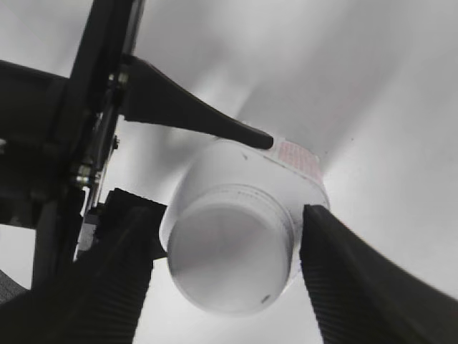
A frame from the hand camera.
Seen from the camera, the bottle lies at a depth of 105 mm.
To line the gripper up with the bottle, it should move 1 mm right and 10 mm up.
